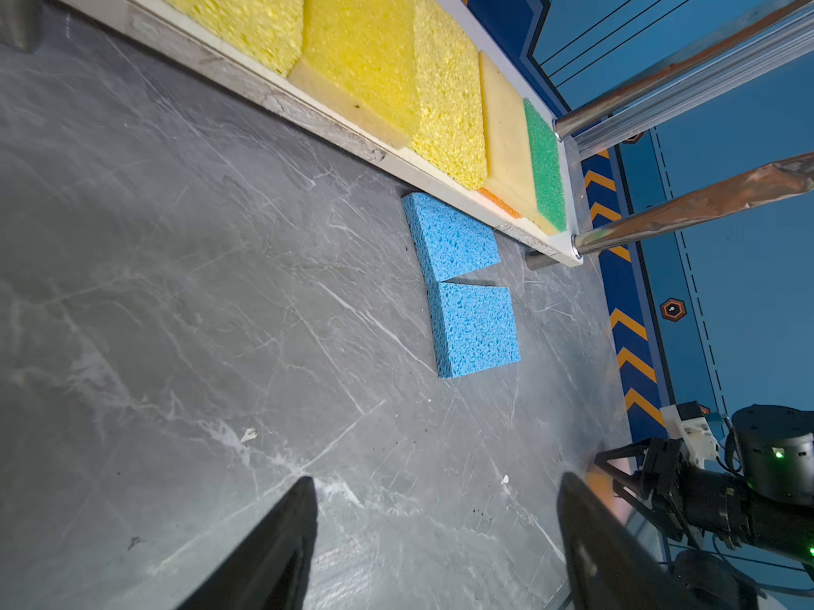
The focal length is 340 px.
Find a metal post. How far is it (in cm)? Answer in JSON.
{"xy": [785, 179], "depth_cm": 30.8}
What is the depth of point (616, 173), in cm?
80.9
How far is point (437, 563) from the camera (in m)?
0.25
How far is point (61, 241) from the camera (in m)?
0.14
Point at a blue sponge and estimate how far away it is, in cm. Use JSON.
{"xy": [456, 244], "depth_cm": 32.7}
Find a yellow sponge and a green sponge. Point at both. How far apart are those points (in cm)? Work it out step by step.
Yellow sponge: pixel (354, 70), depth: about 16.5 cm
Green sponge: pixel (551, 202), depth: about 33.7 cm
Gap across the image: about 15.2 cm
Depth gap = 33.7 - 16.5 = 17.2 cm
Total distance = sqrt(gap across the image^2 + depth gap^2) = sqrt(15.2^2 + 17.2^2) = 23.0 cm
